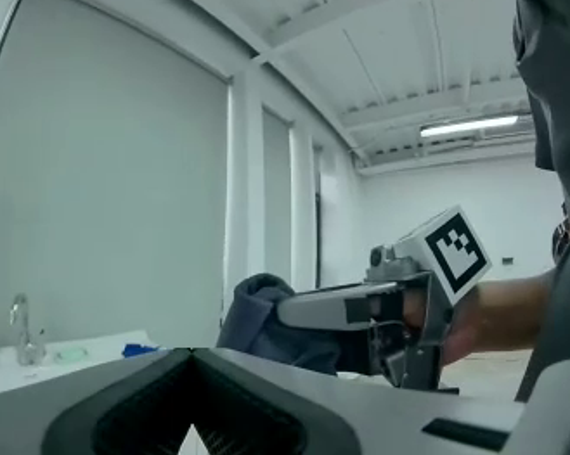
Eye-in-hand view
**How far off is pixel (371, 353) from whoever took this picture?**
Close to 0.8 feet.

**Need depth of pixel (56, 37) from the camera.**
Around 2.4 feet.

**How far into the scene is pixel (257, 329), counting from the camera?**
I'd say 0.7 feet.

